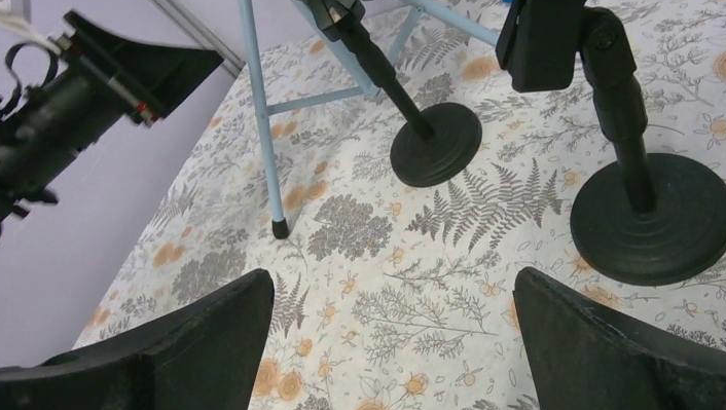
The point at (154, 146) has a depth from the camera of 91 cm.
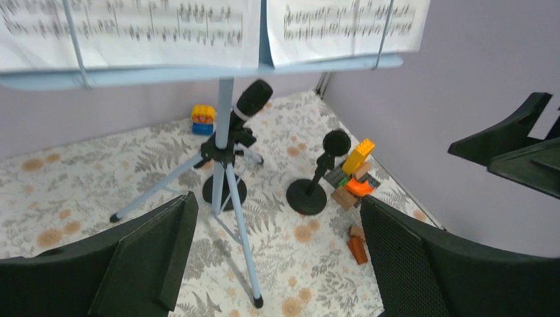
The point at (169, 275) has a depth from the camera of 11 cm.
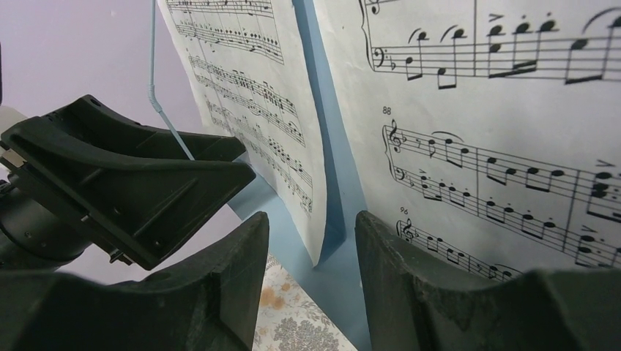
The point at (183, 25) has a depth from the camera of 23 cm.
